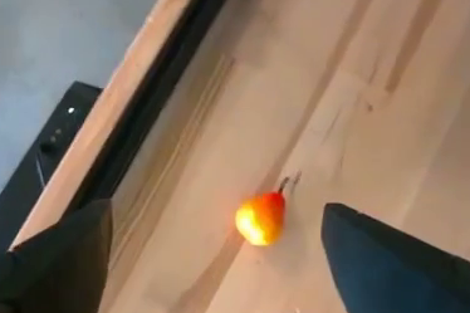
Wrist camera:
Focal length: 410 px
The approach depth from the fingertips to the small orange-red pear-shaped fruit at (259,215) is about 13.2 cm.
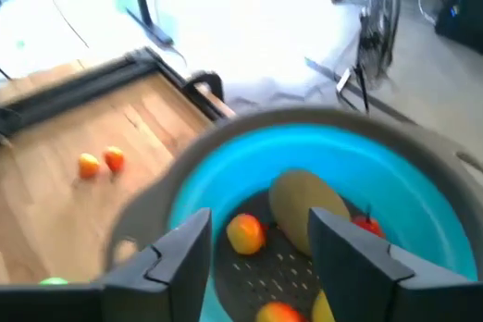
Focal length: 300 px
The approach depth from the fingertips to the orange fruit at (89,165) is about 33.2 cm.
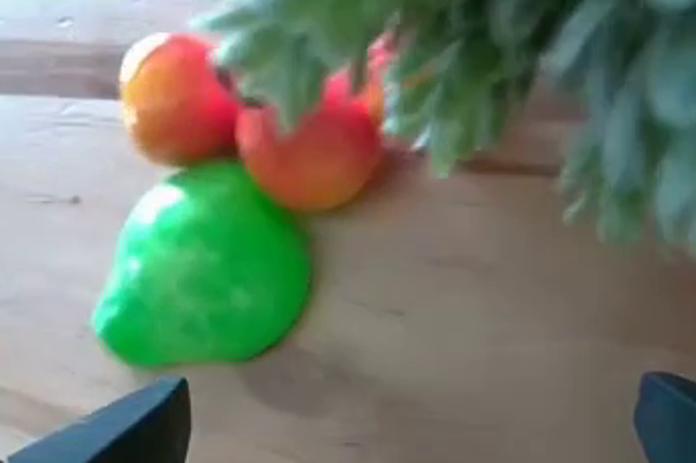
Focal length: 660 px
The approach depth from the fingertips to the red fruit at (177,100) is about 5.8 cm.
